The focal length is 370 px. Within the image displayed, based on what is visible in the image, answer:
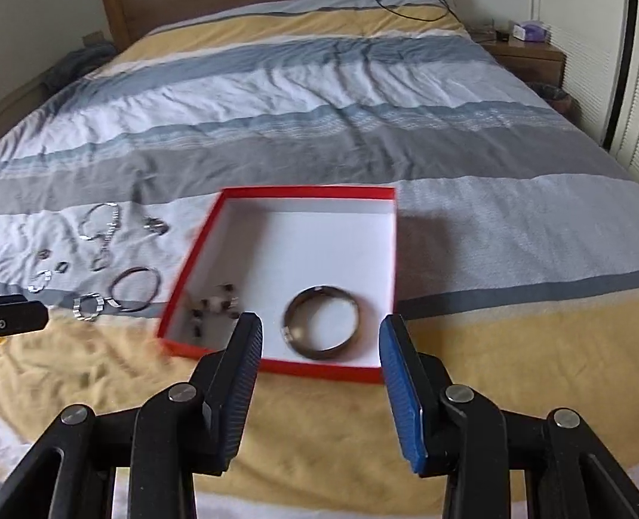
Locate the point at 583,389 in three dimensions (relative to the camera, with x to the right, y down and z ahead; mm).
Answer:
(220, 115, 238)

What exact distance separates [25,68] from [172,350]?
7.064ft

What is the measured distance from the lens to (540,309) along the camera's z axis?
0.297m

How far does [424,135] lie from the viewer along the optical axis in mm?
533

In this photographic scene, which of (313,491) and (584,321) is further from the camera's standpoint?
(584,321)

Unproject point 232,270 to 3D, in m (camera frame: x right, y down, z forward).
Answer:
(-0.094, 0.012, 0.389)

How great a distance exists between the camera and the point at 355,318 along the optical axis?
0.332 metres

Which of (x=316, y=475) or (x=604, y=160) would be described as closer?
(x=316, y=475)

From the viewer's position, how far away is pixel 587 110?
1170 mm

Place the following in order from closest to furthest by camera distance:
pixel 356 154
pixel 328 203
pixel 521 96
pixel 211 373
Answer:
pixel 211 373, pixel 328 203, pixel 356 154, pixel 521 96

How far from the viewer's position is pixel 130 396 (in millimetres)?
292

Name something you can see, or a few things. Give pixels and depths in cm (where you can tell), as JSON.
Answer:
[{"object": "nightstand", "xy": [527, 55], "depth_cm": 127.0}, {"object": "red box", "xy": [305, 193], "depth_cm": 41.0}, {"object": "dark beaded bracelet", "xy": [216, 300]}, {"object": "black cable", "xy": [406, 0]}, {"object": "brown bangle", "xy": [312, 350]}]

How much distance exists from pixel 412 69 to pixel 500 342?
76.3cm

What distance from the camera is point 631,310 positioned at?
0.886 ft

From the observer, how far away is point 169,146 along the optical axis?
2.041 ft

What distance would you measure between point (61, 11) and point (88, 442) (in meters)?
2.514

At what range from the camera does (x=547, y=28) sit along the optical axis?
1299mm

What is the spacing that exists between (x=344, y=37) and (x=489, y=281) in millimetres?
1116
